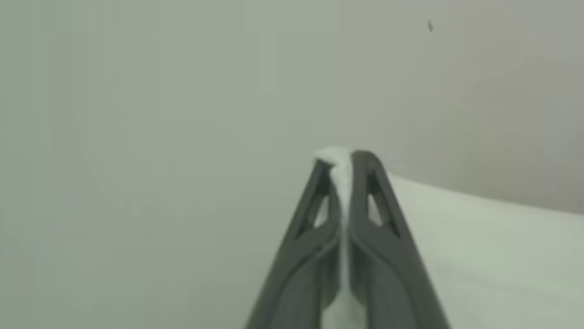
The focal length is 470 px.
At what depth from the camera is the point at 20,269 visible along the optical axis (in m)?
0.355

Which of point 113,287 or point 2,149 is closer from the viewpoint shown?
point 2,149

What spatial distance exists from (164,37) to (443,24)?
0.200 meters

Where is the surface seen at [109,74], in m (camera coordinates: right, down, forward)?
(-0.121, -0.060, 0.318)

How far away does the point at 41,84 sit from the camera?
12.37 inches

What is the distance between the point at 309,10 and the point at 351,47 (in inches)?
1.59

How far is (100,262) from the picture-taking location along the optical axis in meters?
0.362

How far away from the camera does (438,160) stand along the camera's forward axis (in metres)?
0.374

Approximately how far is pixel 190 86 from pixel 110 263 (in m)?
0.145

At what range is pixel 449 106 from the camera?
1.178 ft

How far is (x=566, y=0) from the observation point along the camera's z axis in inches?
13.49

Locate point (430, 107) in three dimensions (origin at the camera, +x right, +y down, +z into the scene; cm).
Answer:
(10.7, -4.4, 35.7)

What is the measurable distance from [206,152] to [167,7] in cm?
10.4

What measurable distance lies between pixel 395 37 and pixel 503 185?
0.164m

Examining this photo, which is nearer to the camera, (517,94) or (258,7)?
(258,7)

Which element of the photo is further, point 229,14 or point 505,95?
point 505,95

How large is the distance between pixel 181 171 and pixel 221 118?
48 millimetres

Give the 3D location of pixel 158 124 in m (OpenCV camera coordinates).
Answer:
(-0.092, -0.028, 0.333)

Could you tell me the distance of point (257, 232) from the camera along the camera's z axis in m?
0.371

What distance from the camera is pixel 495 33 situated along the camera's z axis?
344mm

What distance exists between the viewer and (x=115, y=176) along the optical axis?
1.118 feet
